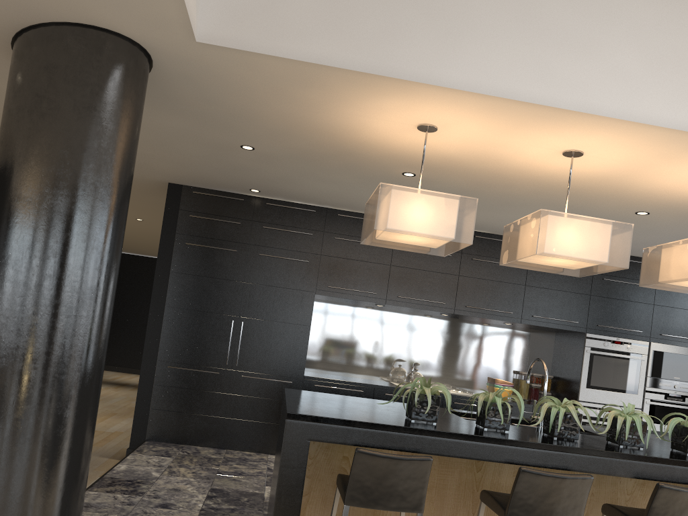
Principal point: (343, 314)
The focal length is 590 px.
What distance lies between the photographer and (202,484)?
4.44 m

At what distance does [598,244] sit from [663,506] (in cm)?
139

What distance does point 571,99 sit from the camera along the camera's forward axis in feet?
9.79

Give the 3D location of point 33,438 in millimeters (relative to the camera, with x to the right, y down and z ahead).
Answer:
(-1417, 563, 2705)

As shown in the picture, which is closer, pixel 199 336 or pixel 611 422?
pixel 611 422

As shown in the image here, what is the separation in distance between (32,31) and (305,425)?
230 cm

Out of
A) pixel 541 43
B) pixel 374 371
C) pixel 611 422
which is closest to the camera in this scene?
pixel 541 43

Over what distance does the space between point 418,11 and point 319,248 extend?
3193mm

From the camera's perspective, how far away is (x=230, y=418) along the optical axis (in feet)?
19.0

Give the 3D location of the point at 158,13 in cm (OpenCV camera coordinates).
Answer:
(-80, -131, 257)

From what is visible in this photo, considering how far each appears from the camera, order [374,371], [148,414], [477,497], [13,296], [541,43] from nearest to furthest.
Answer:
1. [13,296]
2. [541,43]
3. [477,497]
4. [148,414]
5. [374,371]

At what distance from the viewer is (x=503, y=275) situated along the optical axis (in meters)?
6.13

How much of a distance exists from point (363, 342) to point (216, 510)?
10.2 feet

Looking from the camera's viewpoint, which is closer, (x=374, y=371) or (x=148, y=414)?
(x=148, y=414)

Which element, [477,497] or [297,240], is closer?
[477,497]

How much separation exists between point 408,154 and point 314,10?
1.34 metres

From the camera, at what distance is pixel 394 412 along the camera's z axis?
3391mm

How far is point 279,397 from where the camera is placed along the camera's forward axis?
5.85 meters

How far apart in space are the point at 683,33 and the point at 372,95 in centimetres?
163

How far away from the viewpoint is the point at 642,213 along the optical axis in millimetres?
4642

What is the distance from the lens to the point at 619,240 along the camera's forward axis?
3.30 meters

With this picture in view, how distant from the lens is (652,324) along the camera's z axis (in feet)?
20.7

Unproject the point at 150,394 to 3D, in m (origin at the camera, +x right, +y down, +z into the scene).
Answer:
(-1.87, 0.77, 5.73)
